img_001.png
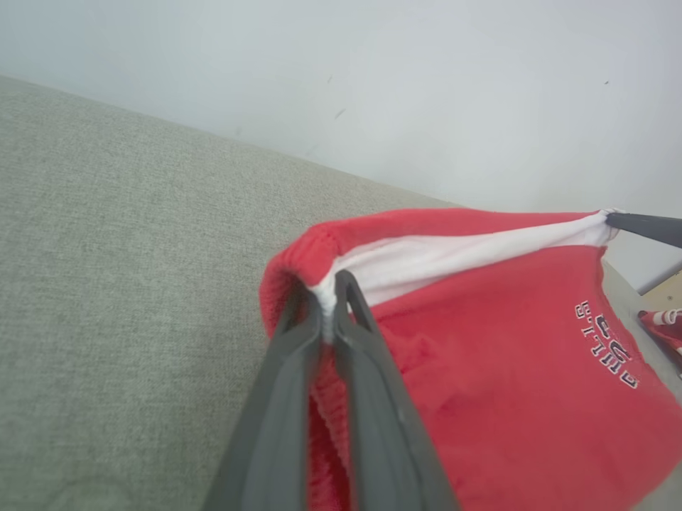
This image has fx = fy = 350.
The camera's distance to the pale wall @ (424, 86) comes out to 19.5 in.
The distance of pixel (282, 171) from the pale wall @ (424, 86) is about 12.1 in.
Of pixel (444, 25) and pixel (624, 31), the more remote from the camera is pixel (624, 31).
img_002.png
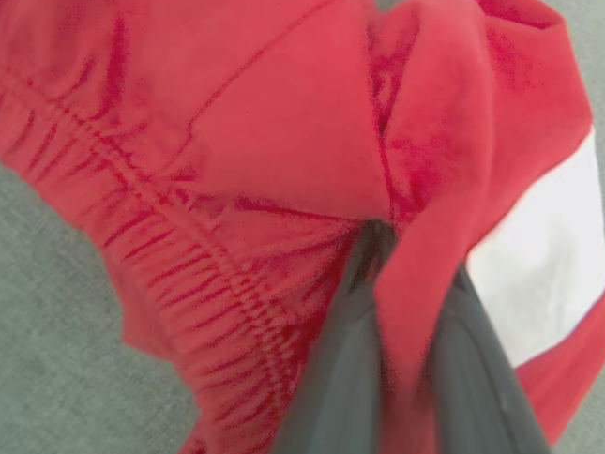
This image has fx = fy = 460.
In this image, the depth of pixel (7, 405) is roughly 5.1 in.
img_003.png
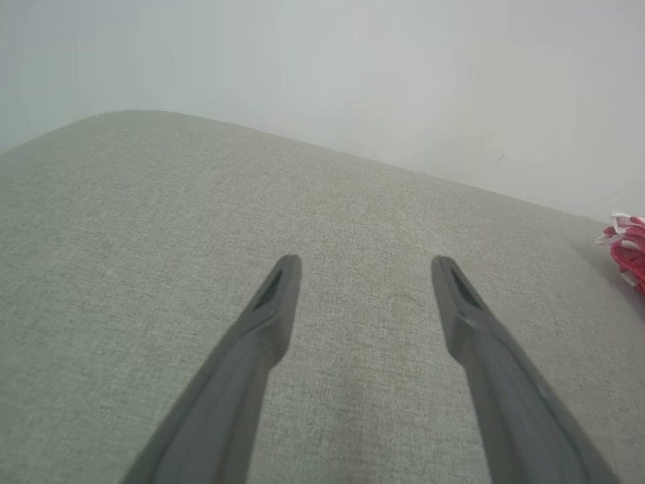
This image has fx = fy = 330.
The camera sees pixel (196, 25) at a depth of 20.5 in.
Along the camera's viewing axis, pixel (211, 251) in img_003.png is 8.7 in out.
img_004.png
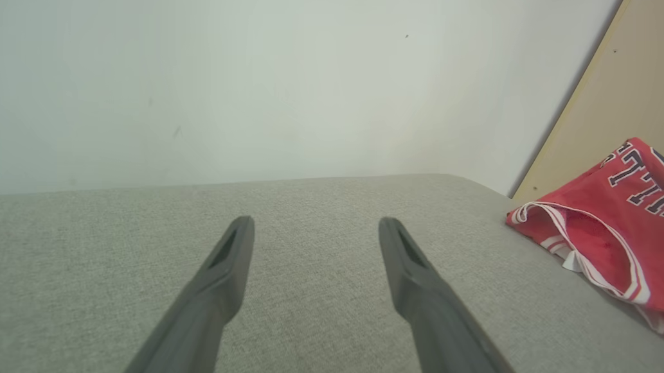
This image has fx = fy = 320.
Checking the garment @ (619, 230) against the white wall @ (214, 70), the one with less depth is the garment.
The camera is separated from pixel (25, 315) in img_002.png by 5.3 in.
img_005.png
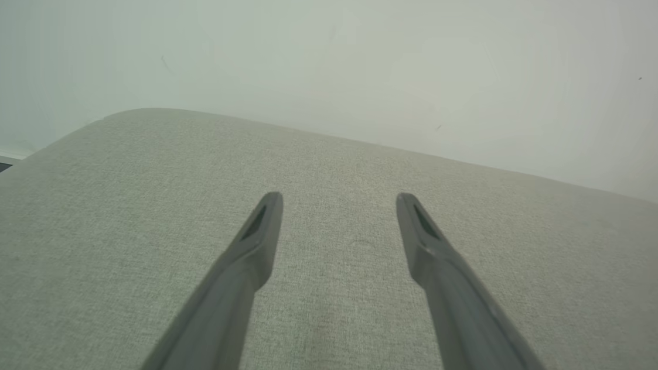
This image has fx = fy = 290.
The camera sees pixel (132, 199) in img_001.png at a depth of 7.1 in.
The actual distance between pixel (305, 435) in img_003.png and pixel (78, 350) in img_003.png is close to 4.6 in.
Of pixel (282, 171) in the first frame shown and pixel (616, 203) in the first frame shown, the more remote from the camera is pixel (616, 203) in the first frame shown.
